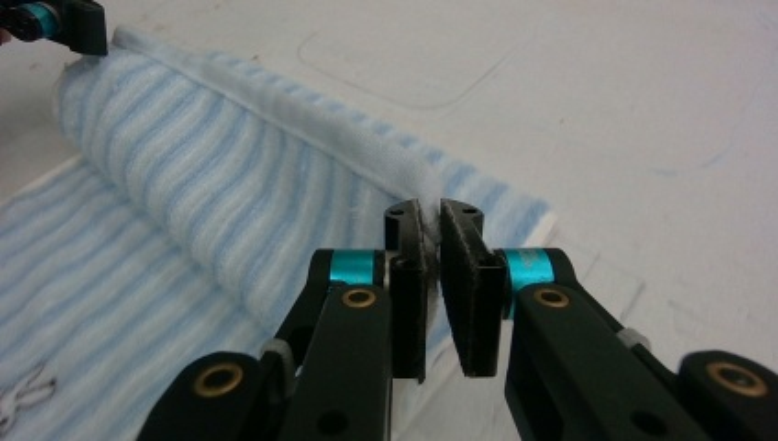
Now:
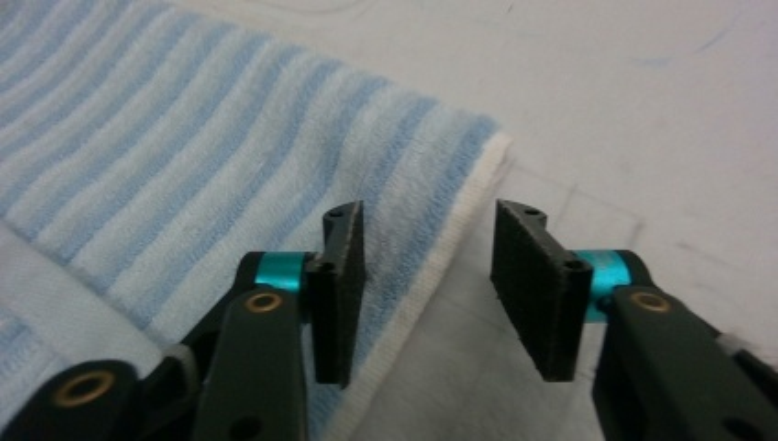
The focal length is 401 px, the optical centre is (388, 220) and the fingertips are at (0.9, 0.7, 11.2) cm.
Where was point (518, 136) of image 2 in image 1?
[562, 216]
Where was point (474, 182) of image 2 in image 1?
[532, 242]
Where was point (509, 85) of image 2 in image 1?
[558, 179]
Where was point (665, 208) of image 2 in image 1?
[661, 277]
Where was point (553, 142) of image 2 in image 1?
[586, 222]
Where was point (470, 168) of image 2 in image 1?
[530, 232]
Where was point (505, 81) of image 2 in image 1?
[556, 176]
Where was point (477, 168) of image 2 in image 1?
[535, 233]
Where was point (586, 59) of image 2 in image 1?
[615, 165]
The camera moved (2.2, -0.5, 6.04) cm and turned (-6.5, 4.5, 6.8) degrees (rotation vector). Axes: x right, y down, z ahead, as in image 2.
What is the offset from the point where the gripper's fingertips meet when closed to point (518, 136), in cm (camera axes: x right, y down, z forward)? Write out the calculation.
Match in image 1: (562, 216)
Lens distortion: small
With the camera's turn undone = (562, 216) rotated by (6.5, -4.5, -6.8) degrees = (523, 153)
Disparity in y = 153 - 136 = 17 px
Pixels from centre = 153 - 220 = -67 px
Depth = (focal length * move down - pixels from centre * move ahead) / disparity = (401 * (-0.5) - (-67) * 6.04) / 17 = (-200.5 - (-404.68)) / 17 = 204.18 / 17 = 12.0 cm
Right of the camera = (x - centre x) * depth / focal length = (518 - 388) * 12.0 / 401 = 3.9 cm
Down from the camera = (y - centre y) * depth / focal length = (136 - 220) * 12.0 / 401 = -2.5 cm
From the fingertips = (right, down, depth) - fingertips = (3.9, -2.5, 12.0) - (0.9, 0.7, 11.2) = (3.0, -3.2, 0.8) cm
Between the fingers? no
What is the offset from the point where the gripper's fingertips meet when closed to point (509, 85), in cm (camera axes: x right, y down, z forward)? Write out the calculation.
Match in image 1: (558, 179)
Lens distortion: small
With the camera's turn undone = (558, 179) rotated by (6.5, -4.5, -6.8) degrees = (516, 116)
Disparity in y = 116 - 85 = 31 px
Pixels from centre = 116 - 220 = -104 px
Depth = (focal length * move down - pixels from centre * move ahead) / disparity = (401 * (-0.5) - (-104) * 6.04) / 31 = (-200.5 - (-628.16)) / 31 = 427.66 / 31 = 13.8 cm
Right of the camera = (x - centre x) * depth / focal length = (509 - 388) * 13.8 / 401 = 4.2 cm
Down from the camera = (y - centre y) * depth / focal length = (85 - 220) * 13.8 / 401 = -4.6 cm
From the fingertips = (right, down, depth) - fingertips = (4.2, -4.6, 13.8) - (0.9, 0.7, 11.2) = (3.3, -5.3, 2.6) cm
Between the fingers? no
